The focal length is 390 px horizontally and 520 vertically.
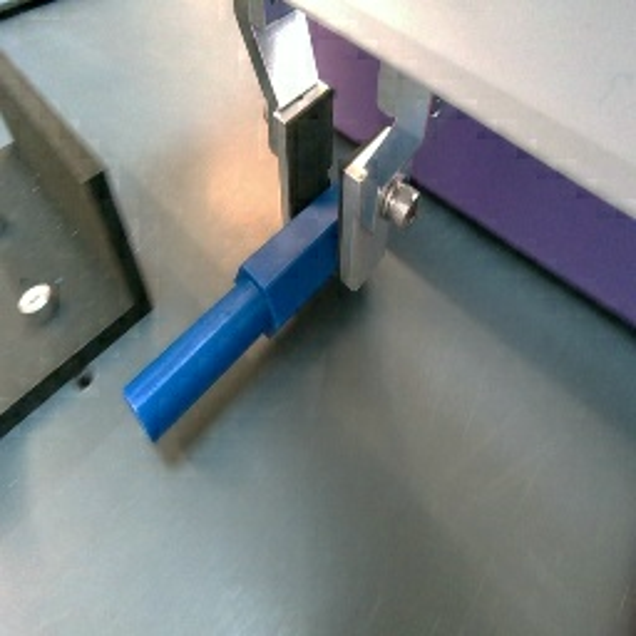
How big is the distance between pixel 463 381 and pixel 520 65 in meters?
0.092

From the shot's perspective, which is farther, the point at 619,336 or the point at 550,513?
the point at 619,336

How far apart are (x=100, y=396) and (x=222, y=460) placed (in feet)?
0.159

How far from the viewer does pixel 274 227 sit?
0.575ft

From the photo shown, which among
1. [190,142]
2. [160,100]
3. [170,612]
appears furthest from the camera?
[160,100]

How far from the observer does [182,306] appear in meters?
0.153

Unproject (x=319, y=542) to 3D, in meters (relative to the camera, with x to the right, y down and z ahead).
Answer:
(0.002, 0.048, 0.111)

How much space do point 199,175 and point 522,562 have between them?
179mm

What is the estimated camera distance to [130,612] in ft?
0.335

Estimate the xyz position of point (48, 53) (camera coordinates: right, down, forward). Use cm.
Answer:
(-17.8, -13.4, 26.0)

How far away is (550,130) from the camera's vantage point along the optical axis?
0.200ft

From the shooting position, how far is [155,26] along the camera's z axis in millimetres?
282

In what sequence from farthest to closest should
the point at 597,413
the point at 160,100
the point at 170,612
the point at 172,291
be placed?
the point at 160,100
the point at 172,291
the point at 597,413
the point at 170,612

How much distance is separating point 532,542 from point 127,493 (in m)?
0.120

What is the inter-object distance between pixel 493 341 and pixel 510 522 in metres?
0.051

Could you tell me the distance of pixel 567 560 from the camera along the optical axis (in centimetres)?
10.8

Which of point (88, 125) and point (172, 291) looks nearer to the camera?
point (172, 291)

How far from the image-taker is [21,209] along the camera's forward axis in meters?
0.170

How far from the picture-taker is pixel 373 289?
0.158 metres

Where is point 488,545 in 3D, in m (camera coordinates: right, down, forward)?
(0.051, 0.049, 0.110)

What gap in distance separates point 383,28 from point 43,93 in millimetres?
247

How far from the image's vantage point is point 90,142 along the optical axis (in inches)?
8.23

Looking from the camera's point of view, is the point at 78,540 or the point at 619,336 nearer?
the point at 78,540
